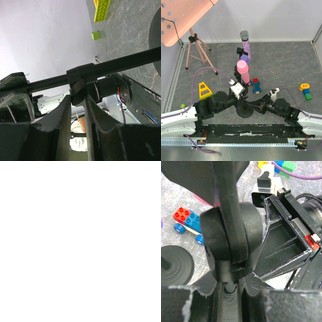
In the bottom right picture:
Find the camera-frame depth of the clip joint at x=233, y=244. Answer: Looks like 5.3 cm.
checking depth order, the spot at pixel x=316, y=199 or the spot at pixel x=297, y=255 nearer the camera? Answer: The spot at pixel x=297, y=255 is closest.
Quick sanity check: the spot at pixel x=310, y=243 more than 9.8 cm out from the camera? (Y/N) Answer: Y.
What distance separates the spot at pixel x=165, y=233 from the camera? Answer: 35.8 cm.
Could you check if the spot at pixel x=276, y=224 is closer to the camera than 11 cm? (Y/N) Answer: N.
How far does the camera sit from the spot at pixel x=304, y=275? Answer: About 35.6 cm.
